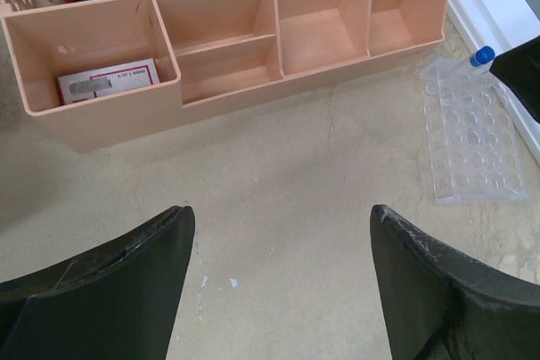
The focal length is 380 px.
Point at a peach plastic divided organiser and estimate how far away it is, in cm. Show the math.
Location: (270, 34)
Opposite edges: (7, 41), (440, 41)
Apparent size = 440 − 7 = 433 px
Physical size ≈ 32.3 cm
Depth = focal length × physical size / apparent size = 380 × 32.3 / 433 = 28.3 cm
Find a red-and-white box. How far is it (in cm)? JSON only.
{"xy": [99, 83], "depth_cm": 28.5}
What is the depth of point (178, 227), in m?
0.129
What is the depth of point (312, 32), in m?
0.334
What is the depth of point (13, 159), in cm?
27.4
